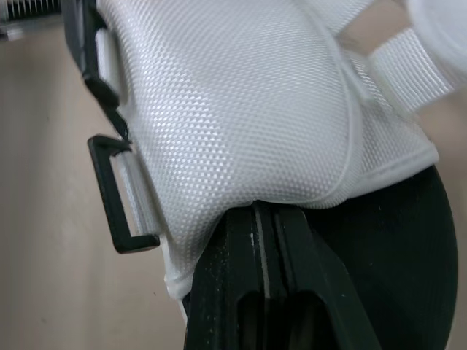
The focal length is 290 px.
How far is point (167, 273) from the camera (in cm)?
8.7
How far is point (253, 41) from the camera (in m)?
0.088
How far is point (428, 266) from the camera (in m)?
0.098
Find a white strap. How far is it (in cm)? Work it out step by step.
Location: (412, 82)
Endpoints: (388, 41), (433, 100)
Size in pixels = √((433 − 388)² + (100 − 41)²) = 74 px
Real size ≈ 2.6 cm
Distance from the camera = focal length × real size / size in pixels = 290 × 2.6 / 74 = 10.2 cm
